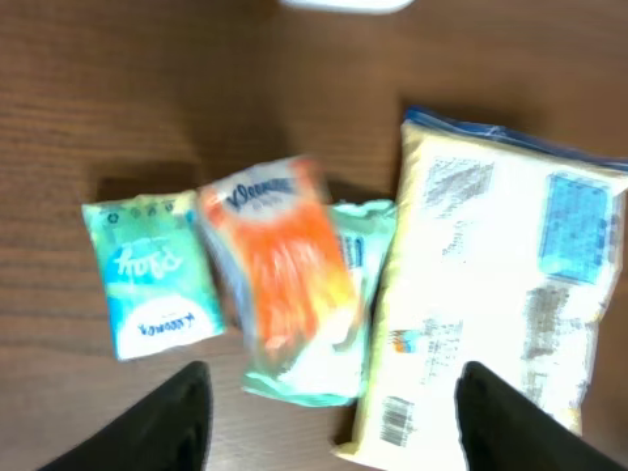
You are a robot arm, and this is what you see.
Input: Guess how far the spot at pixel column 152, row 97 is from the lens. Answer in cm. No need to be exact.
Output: ~23 centimetres
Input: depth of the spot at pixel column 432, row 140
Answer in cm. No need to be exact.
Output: ~24 centimetres
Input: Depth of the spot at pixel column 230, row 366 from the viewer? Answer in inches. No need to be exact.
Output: ~10 inches
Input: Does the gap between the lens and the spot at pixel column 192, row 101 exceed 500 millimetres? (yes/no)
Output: no
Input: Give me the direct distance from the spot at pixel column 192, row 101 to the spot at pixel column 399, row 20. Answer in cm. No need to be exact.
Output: ~14 centimetres
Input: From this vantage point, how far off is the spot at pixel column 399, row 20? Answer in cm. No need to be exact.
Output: ~27 centimetres
